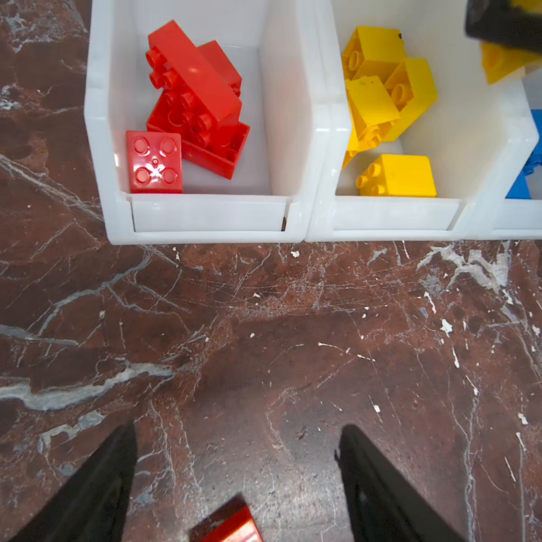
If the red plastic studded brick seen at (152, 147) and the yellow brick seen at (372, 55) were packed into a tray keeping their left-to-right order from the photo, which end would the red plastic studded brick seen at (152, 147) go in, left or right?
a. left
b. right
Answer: a
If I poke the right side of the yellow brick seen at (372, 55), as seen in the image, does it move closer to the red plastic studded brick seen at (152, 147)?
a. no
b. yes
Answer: b
